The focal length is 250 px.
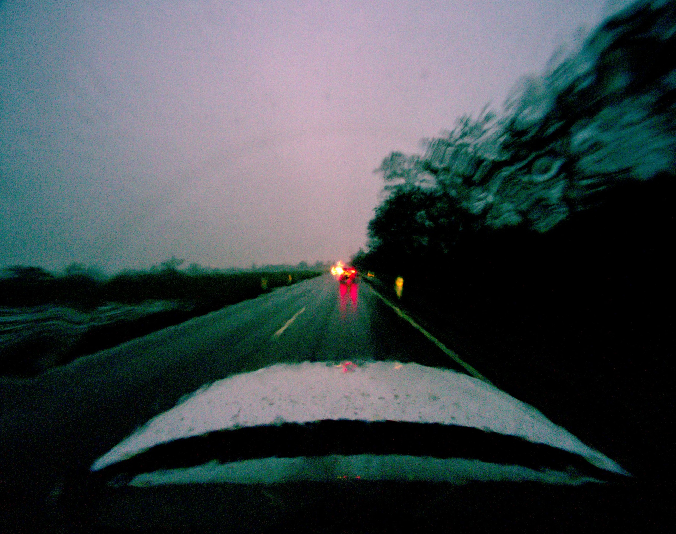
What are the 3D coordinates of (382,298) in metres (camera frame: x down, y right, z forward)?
(1.61, 1.97, 12.34)

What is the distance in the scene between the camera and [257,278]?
60.8ft

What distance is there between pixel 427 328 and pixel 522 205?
11.9m

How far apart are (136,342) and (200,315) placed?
3824 millimetres

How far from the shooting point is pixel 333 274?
1008 inches

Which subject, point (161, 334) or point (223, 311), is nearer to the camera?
point (161, 334)

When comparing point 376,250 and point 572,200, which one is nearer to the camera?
point 572,200

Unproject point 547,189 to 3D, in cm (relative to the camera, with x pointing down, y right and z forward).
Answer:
(-246, 673, 832)

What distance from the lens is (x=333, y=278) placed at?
84.0 ft

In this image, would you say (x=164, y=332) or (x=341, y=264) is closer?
(x=164, y=332)

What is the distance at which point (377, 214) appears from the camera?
3370 centimetres

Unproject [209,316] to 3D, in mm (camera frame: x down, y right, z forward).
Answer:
(1851, -4853, 9214)

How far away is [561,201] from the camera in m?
7.65

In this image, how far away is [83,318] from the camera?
14.4 meters

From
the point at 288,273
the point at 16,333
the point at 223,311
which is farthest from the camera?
the point at 288,273

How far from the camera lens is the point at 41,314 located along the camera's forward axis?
16.9 metres

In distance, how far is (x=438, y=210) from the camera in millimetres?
18648

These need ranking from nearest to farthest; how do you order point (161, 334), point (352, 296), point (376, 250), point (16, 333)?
1. point (161, 334)
2. point (16, 333)
3. point (352, 296)
4. point (376, 250)

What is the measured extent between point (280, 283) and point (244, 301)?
12.7m

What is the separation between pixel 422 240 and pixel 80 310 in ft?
90.3

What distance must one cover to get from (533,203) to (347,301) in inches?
666

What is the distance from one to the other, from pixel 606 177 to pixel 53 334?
22.1 metres

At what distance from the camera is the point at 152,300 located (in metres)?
20.8
